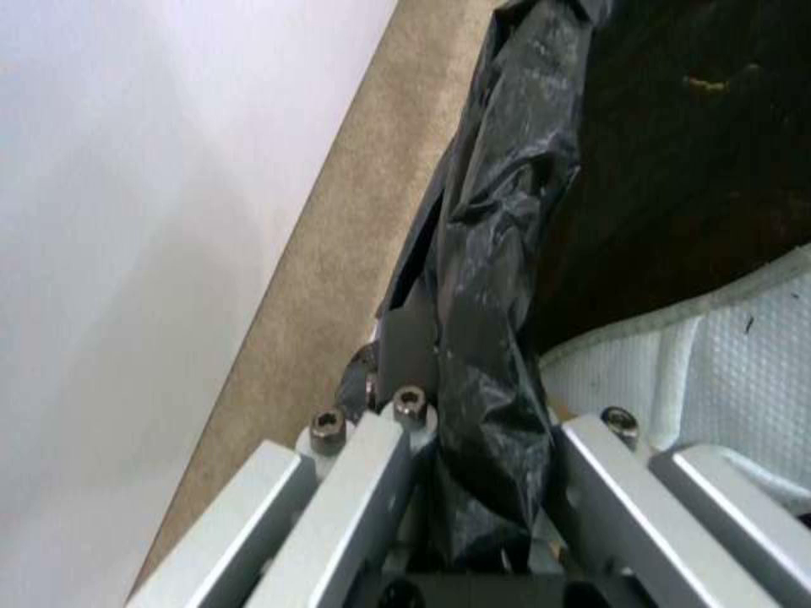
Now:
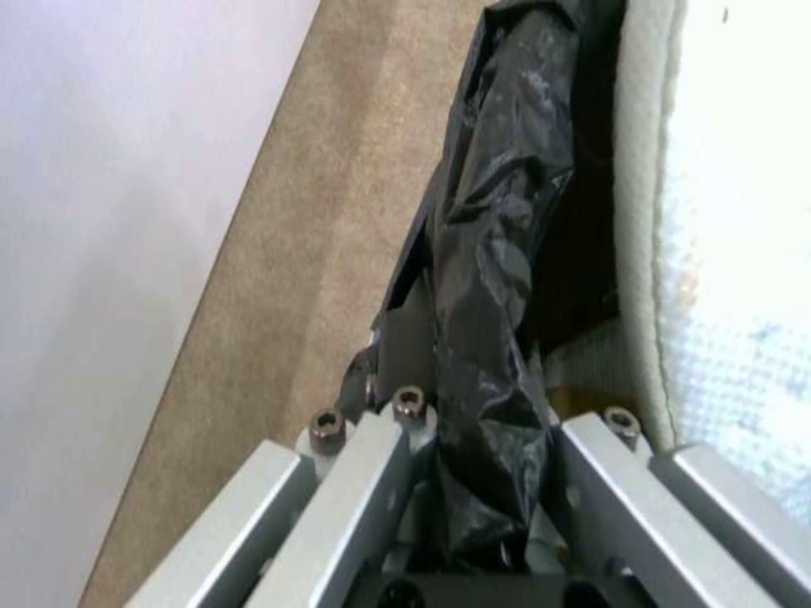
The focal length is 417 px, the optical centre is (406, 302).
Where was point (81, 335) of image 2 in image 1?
[161, 323]
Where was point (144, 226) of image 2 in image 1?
[220, 229]
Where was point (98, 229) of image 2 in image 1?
[184, 226]
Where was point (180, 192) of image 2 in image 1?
[252, 200]
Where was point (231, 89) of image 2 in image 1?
[303, 109]
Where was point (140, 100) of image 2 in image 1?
[228, 112]
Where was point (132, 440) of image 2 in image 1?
[192, 430]
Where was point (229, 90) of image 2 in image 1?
[300, 110]
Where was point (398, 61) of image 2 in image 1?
[455, 93]
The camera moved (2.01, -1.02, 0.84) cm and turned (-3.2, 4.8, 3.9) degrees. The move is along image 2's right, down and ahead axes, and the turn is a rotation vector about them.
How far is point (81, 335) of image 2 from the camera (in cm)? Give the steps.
Match in image 1: (161, 323)
Lens distortion: small
Without the rotation = (161, 323) rotated by (3.2, -4.8, -3.9) degrees = (114, 319)
Parallax in x = 114 - 81 = 33 px
Pixels from centre = 114 - 406 = -292 px
Depth = (focal length · move right - pixels from centre · move ahead) / parallax = (417 · 2.01 - (-292) · 0.84) / 33 = (838.17 - (-245.28)) / 33 = 1083.45 / 33 = 32.8 cm
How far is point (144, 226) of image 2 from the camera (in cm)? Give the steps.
Match in image 1: (220, 229)
Lens distortion: small, but non-square pixels can throw off triangulation
Depth by eye ≈ 36.8 cm
